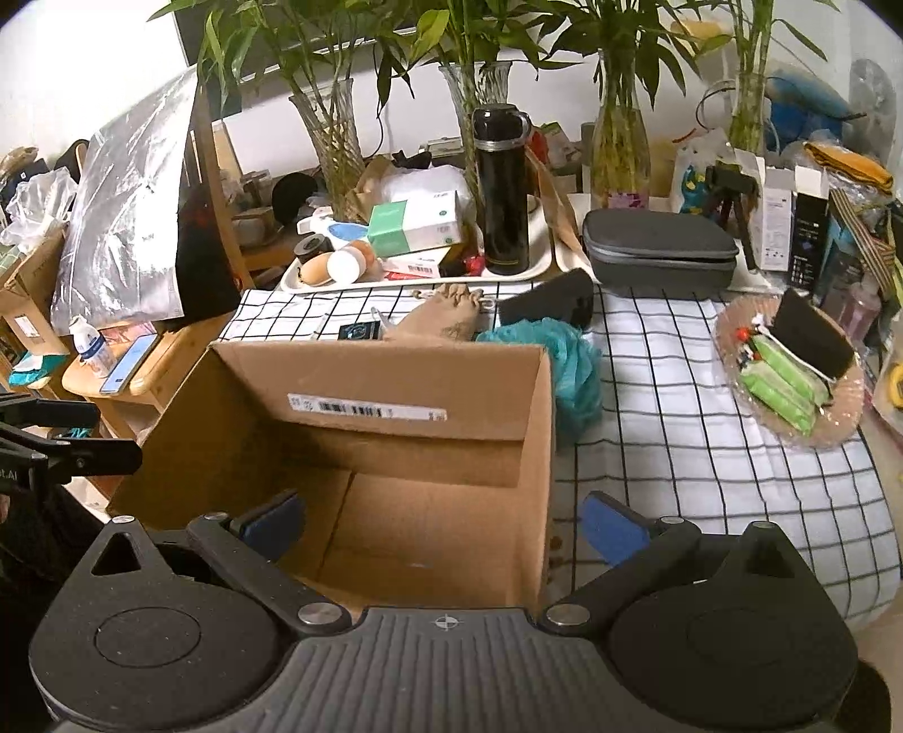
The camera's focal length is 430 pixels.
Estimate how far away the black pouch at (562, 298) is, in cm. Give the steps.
Actual size: about 9.2 cm
Edges: (517, 295), (594, 301)
Size in the image = sqrt((594 - 517)^2 + (301 - 295)^2) = 77 px
Distance = focal length * actual size / size in the image = 430 * 9.2 / 77 = 51.4 cm
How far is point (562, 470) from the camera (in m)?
0.38
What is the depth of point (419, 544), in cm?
34.5
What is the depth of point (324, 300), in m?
0.62
